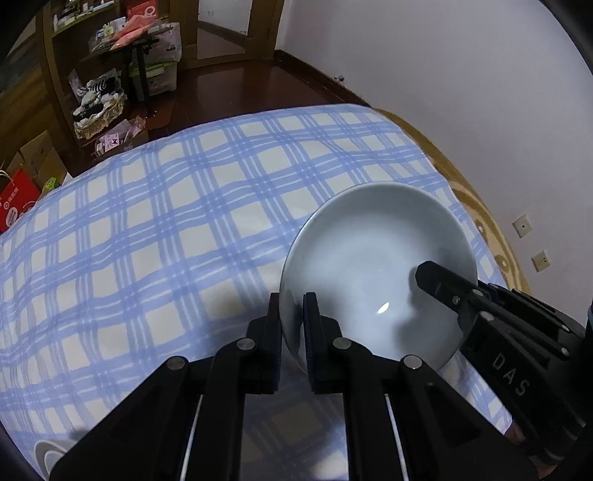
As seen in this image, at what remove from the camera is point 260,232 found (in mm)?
192

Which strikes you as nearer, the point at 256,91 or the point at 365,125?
the point at 365,125

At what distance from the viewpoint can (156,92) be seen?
930 mm

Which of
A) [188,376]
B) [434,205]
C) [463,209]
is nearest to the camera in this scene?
[188,376]

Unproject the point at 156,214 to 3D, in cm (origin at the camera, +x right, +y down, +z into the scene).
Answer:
(-12.9, -2.5, 18.6)

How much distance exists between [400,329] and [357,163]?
0.605 feet

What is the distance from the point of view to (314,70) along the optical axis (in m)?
1.280

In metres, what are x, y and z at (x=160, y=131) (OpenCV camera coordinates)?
(-0.613, -0.501, 0.831)

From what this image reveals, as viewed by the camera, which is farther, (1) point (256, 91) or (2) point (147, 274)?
(1) point (256, 91)

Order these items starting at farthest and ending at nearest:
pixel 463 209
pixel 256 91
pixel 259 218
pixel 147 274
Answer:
pixel 256 91, pixel 463 209, pixel 259 218, pixel 147 274

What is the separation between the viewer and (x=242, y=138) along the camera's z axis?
0.763 feet

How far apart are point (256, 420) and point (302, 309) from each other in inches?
3.76

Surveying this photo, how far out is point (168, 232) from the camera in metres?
0.179

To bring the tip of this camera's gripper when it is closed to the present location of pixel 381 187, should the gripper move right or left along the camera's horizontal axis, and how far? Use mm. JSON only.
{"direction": "right", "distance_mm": 50}

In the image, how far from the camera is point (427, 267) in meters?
0.125

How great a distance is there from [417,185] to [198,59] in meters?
1.766

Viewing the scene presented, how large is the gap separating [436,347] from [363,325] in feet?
0.185

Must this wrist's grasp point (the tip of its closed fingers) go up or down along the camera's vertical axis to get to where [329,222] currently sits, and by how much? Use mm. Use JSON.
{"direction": "up", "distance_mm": 45}

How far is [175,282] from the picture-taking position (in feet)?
0.525

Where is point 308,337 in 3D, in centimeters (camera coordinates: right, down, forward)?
(0.6, 4.0, 8.9)

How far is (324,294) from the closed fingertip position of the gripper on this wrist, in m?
0.021

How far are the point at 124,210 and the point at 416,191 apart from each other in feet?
0.814

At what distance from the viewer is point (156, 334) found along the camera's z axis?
0.136 m

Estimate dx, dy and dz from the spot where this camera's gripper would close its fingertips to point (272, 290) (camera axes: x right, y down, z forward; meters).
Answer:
(-0.016, 0.003, 0.041)

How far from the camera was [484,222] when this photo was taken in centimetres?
28.2

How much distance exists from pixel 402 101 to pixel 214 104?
99.7cm

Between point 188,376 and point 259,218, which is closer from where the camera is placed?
point 188,376
